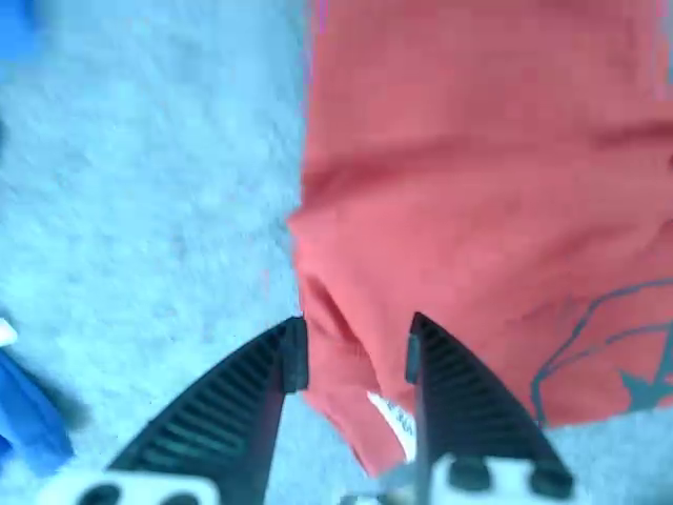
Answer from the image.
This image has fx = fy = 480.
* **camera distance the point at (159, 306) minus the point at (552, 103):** 2.8 cm.
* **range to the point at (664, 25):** 13.8 cm.
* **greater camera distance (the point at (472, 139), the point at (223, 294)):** The point at (223, 294).
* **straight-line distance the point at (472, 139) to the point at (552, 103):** 2.6 cm.
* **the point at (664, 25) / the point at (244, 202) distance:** 13.8 cm.
